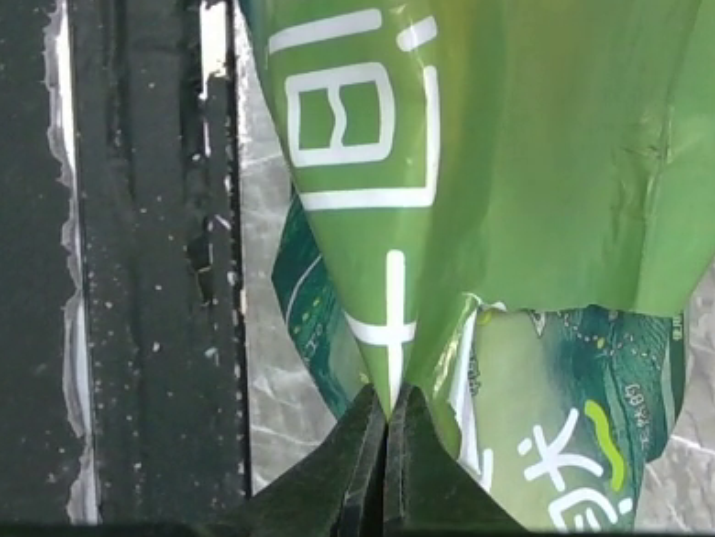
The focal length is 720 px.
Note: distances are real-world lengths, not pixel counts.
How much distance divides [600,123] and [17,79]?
9.25 inches

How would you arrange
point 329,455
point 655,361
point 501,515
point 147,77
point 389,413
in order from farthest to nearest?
1. point 147,77
2. point 655,361
3. point 389,413
4. point 329,455
5. point 501,515

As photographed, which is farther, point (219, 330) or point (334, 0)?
point (219, 330)

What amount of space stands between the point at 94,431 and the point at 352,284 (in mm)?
217

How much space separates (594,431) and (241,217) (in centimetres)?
17.6

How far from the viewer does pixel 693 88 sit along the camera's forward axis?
0.525 ft

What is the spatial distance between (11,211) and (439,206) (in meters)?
0.230

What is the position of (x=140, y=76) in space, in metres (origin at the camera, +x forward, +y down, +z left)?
(0.299, -0.076, 0.086)

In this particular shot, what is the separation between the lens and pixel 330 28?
0.121 metres

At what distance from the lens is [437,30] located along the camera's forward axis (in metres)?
0.116

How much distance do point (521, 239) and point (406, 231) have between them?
0.161 ft

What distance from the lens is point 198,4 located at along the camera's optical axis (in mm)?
299

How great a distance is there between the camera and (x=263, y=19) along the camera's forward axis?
0.443 ft

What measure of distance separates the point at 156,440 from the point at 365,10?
0.768ft

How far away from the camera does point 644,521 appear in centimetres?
30.4

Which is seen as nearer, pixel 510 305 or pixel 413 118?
pixel 413 118

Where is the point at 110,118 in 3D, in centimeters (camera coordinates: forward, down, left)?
(29.9, -6.0, 9.8)

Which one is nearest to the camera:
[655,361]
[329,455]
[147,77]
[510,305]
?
[329,455]

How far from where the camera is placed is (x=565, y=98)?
6.24 inches

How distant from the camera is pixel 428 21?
0.115 metres

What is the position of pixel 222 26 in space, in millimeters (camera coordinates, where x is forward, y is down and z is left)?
(299, -96, 53)

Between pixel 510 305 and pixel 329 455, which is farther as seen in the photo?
pixel 510 305

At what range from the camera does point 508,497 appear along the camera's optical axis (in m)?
0.167
